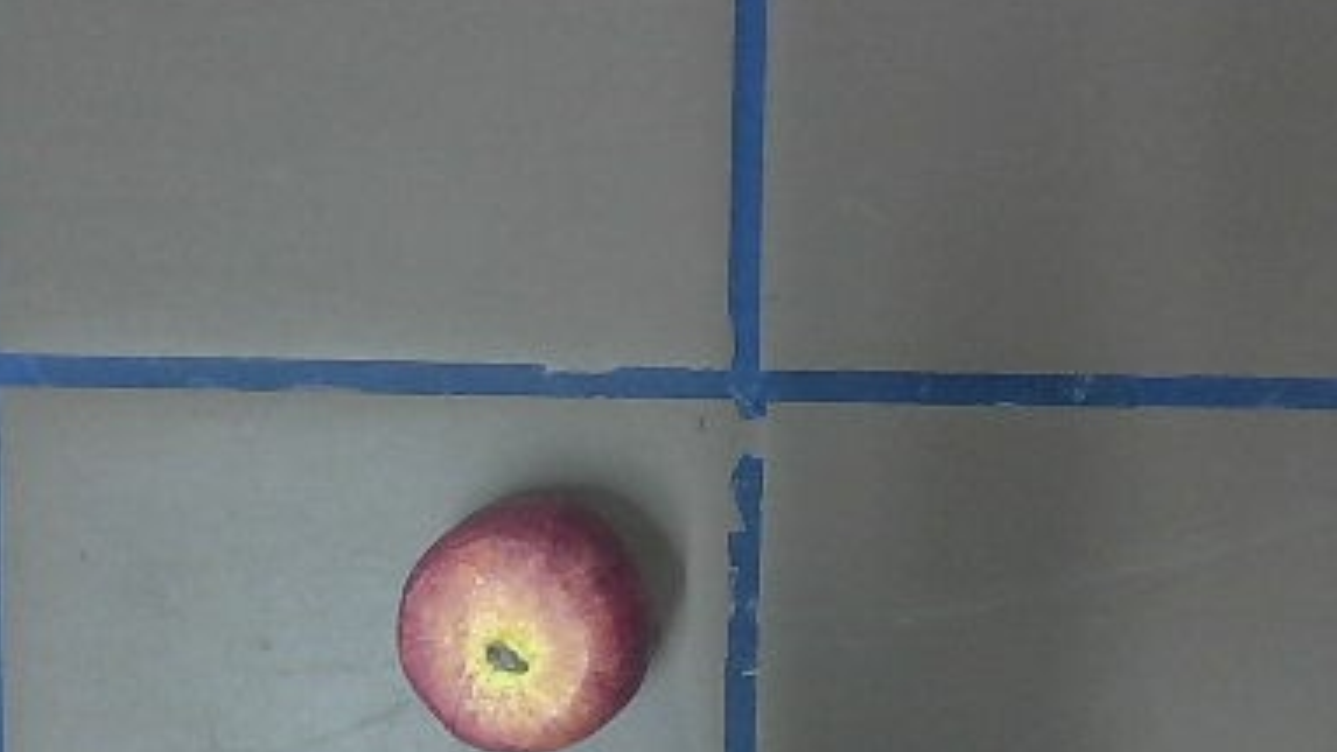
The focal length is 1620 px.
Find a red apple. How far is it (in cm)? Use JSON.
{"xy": [523, 620], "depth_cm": 45.2}
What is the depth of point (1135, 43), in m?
0.492
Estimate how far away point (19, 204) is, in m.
0.499
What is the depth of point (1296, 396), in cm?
50.4
